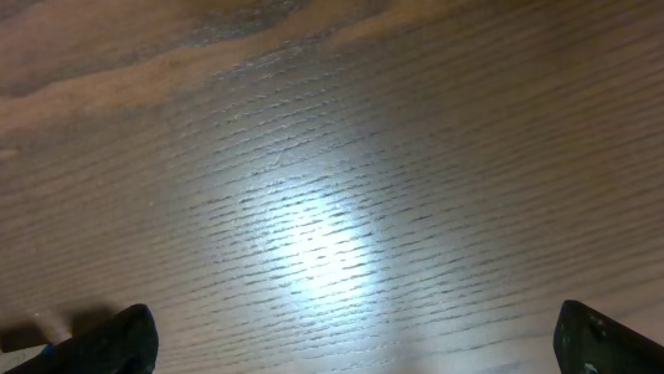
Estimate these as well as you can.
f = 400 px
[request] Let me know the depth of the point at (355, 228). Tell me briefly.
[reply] Estimated at 0.180 m.
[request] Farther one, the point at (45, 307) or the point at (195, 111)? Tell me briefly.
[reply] The point at (45, 307) is farther.
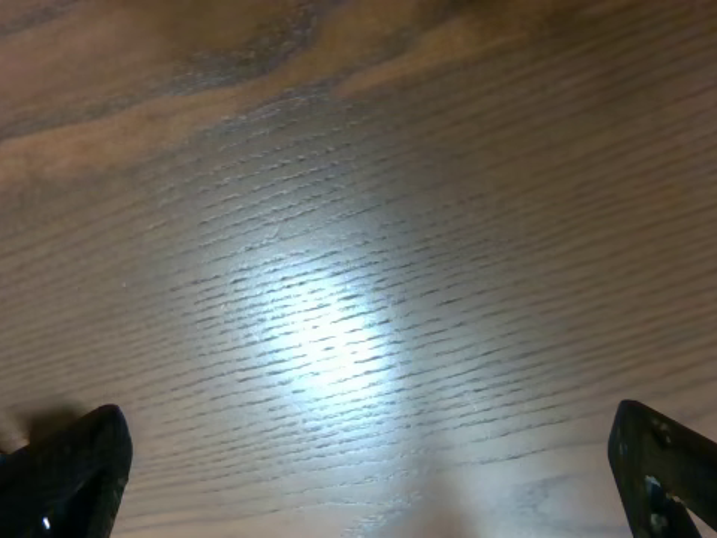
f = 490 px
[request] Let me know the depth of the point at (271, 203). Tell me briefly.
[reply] Estimated at 0.164 m.
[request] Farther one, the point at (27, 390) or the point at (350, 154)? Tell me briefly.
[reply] The point at (27, 390) is farther.
